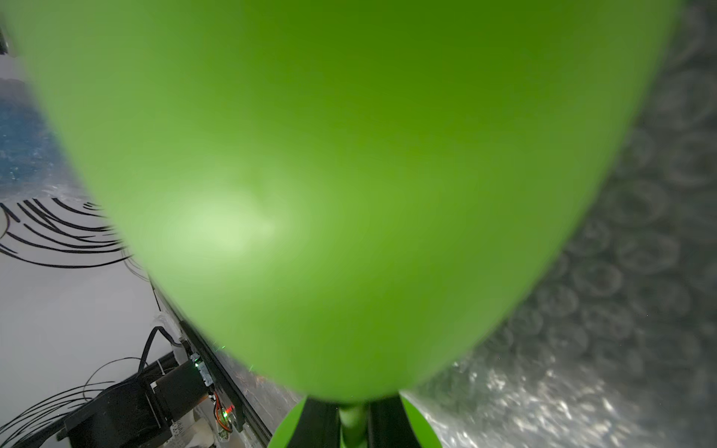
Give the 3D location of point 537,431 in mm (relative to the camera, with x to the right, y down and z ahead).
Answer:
(64, 67, 86)

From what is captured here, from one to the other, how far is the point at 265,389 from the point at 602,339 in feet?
0.957

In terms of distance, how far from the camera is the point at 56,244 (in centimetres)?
46.1

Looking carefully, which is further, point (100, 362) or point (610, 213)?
point (100, 362)

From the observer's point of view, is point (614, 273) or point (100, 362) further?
point (100, 362)

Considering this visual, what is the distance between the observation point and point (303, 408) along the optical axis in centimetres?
6.8

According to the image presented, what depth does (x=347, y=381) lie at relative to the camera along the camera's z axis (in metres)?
0.067

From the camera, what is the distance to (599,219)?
0.199 ft

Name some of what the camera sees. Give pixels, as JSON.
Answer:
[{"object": "green bowl", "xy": [349, 174]}]

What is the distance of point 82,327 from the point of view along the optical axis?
52.9 centimetres

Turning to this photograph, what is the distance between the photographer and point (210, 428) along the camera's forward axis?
622 mm

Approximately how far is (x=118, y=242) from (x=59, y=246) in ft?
0.265

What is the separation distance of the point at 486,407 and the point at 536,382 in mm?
25

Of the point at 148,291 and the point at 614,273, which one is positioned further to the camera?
the point at 148,291

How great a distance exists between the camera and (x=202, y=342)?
408 mm

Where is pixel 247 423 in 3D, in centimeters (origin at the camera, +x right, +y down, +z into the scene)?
(-14.9, 26.9, 35.9)

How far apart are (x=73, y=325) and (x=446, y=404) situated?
29.46 inches

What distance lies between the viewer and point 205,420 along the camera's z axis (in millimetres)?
617
